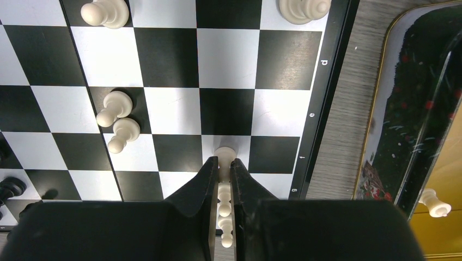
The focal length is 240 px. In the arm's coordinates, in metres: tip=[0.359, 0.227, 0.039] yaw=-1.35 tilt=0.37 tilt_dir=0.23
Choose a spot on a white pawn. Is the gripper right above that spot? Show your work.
White pawn: pixel (126, 128)
Going straight down, the gripper lands at: (223, 161)
Error right in the picture: about -0.057 m
Error up in the picture: about 0.023 m
Picture right, in the arm's axes = (cos(yaw), sin(yaw)) = (cos(-1.35), sin(-1.35)) = (0.219, -0.976)
Picture up, in the arm's axes = (-sin(yaw), cos(yaw)) = (0.976, 0.219)
Move = error right * picture right + error up * picture up = -0.057 * (0.219, -0.976) + 0.023 * (0.976, 0.219) = (0.010, 0.061) m
New position = tip + move = (0.359, 0.227) + (0.010, 0.061) = (0.369, 0.288) m
Length of the move = sqrt(0.010^2 + 0.061^2) = 0.062 m
Lined up (within 0.02 m)? 0.062 >= 0.02, so no
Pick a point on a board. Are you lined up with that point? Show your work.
Board: pixel (222, 70)
Going straight down, the gripper lands at: (223, 161)
Error right in the picture: about 0.000 m
Error up in the picture: about 0.055 m
Picture right, in the arm's axes = (cos(yaw), sin(yaw)) = (cos(-1.35), sin(-1.35)) = (0.219, -0.976)
Picture up, in the arm's axes = (-sin(yaw), cos(yaw)) = (0.976, 0.219)
Move = error right * picture right + error up * picture up = 0.000 * (0.219, -0.976) + 0.055 * (0.976, 0.219) = (0.054, 0.012) m
New position = tip + move = (0.359, 0.227) + (0.054, 0.012) = (0.413, 0.239) m
Length of the move = sqrt(0.054^2 + 0.012^2) = 0.055 m
Lined up (within 0.02 m)? 0.055 >= 0.02, so no
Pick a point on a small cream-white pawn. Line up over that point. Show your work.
Small cream-white pawn: pixel (438, 207)
Going straight down, the gripper lands at: (223, 161)
Error right in the picture: about 0.137 m
Error up in the picture: about -0.027 m
Picture right, in the arm's axes = (cos(yaw), sin(yaw)) = (cos(-1.35), sin(-1.35)) = (0.219, -0.976)
Picture up, in the arm's axes = (-sin(yaw), cos(yaw)) = (0.976, 0.219)
Move = error right * picture right + error up * picture up = 0.137 * (0.219, -0.976) + (-0.027) * (0.976, 0.219) = (0.004, -0.140) m
New position = tip + move = (0.359, 0.227) + (0.004, -0.140) = (0.363, 0.087) m
Length of the move = sqrt(0.004^2 + (-0.140)^2) = 0.140 m
Lined up before the move (within 0.02 m)? 0.140 >= 0.02, so no
